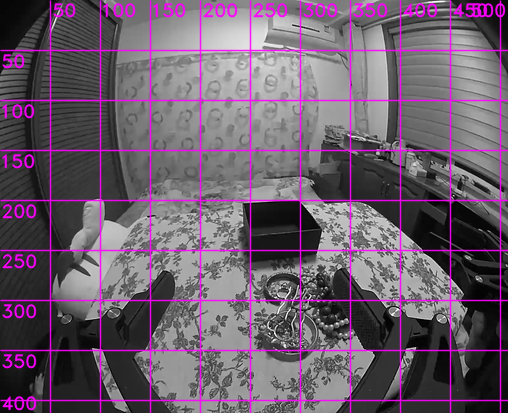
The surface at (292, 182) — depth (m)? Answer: 1.54 meters
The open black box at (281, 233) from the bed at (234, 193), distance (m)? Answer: 1.06 meters
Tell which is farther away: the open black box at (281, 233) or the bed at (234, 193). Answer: the bed
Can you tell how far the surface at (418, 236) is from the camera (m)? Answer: 1.11 meters
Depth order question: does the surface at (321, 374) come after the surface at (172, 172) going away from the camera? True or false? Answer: false
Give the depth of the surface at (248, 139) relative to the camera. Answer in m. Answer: 2.09 meters
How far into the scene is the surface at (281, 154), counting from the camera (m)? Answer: 2.23 meters
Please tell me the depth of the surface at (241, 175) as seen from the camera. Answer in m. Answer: 2.28 meters
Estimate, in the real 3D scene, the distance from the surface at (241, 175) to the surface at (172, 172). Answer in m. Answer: 0.81 meters
